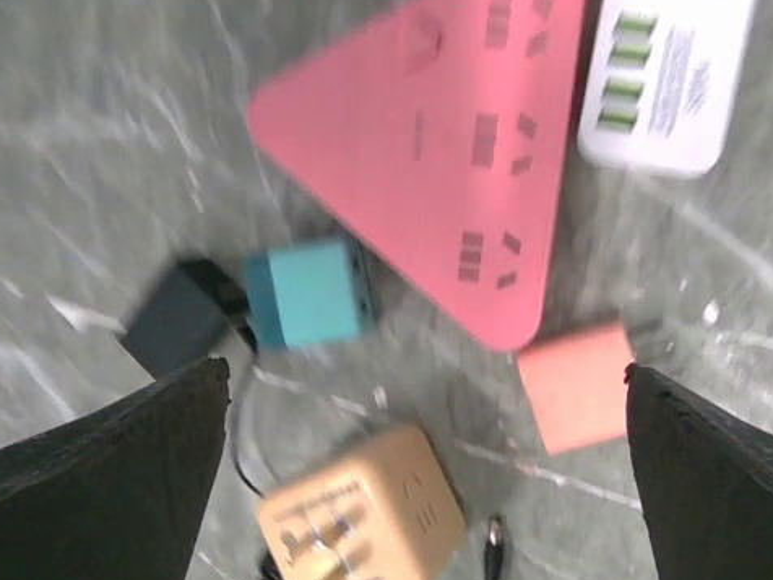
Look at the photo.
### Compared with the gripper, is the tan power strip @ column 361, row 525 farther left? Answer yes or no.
yes

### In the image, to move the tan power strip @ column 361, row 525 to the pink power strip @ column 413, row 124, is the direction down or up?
up

